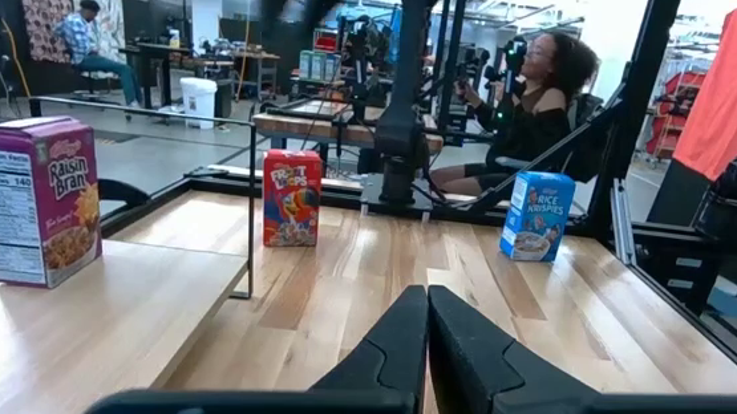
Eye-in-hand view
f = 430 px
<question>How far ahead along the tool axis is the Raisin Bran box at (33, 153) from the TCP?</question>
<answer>I'd say 21.2 centimetres.</answer>
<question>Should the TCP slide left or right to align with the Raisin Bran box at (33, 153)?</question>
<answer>Left, that's it.</answer>
